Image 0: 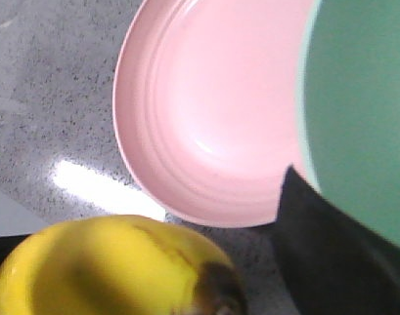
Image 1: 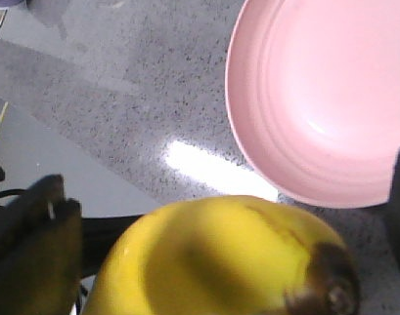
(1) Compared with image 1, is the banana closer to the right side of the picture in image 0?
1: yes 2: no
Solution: 2
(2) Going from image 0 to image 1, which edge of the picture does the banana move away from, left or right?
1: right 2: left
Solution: 2
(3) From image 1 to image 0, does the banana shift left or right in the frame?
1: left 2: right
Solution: 1
